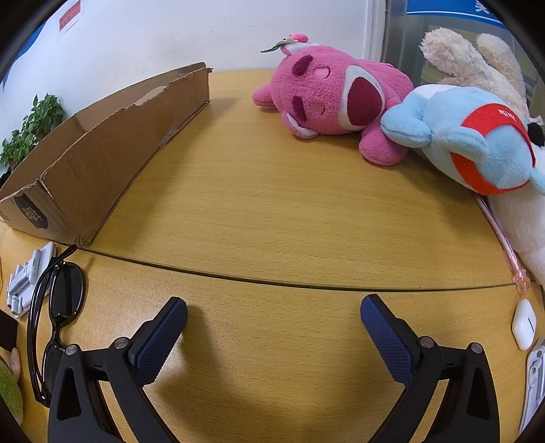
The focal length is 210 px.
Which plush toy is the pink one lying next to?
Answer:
The pink plush toy is next to a light blue plush toy with a red band.
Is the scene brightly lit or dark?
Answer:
Brightly lit
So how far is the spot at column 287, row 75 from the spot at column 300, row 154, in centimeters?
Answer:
10
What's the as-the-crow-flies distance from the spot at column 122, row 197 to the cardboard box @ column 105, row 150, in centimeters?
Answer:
5
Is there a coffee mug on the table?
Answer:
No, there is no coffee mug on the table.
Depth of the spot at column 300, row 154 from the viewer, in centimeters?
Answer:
19
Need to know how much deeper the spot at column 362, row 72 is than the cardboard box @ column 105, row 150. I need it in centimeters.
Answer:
3
